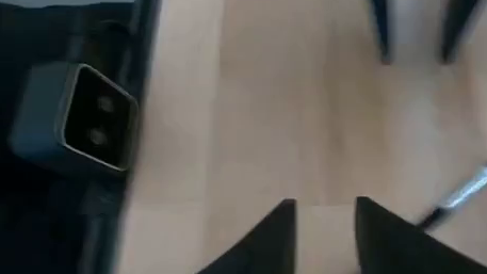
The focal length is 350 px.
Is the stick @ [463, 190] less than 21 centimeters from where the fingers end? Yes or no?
Yes

